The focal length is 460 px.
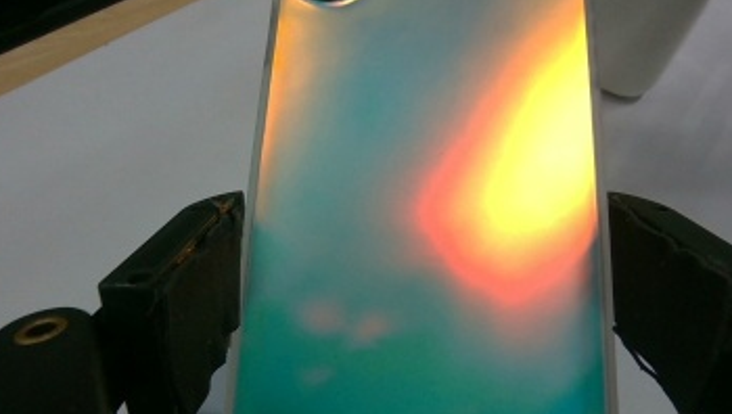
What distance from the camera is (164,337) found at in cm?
6.6

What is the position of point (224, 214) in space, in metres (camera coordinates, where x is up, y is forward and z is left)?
(-0.001, 0.088, 0.027)

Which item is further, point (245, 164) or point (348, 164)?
point (245, 164)

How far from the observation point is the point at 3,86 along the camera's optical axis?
37.3 centimetres

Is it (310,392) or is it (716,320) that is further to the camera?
(310,392)

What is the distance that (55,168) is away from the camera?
28.8 centimetres

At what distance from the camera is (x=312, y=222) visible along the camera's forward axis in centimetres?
9.6

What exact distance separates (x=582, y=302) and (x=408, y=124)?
0.050 m

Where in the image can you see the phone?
(427, 214)

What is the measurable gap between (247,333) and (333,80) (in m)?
0.057

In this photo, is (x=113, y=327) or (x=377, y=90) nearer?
(x=113, y=327)

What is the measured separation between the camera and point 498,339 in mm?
88

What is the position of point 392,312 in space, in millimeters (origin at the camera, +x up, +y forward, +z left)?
(-21, 91, -5)

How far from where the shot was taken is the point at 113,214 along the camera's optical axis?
0.263 m

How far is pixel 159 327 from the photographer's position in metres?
0.065

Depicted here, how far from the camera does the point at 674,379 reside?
73 mm

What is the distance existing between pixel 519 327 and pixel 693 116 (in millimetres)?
298

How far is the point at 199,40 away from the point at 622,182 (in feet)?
1.086
